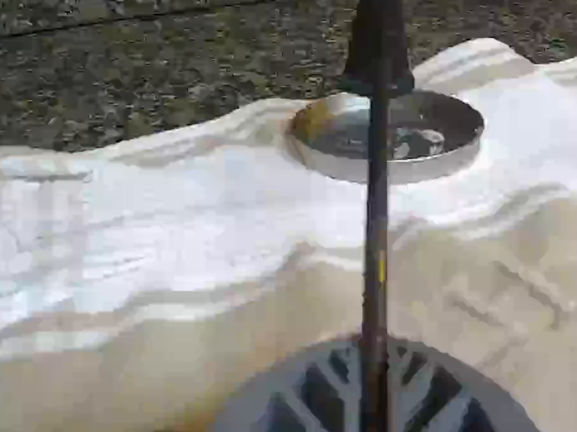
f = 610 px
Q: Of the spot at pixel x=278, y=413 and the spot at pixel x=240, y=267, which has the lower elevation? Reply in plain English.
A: It's the spot at pixel x=240, y=267.
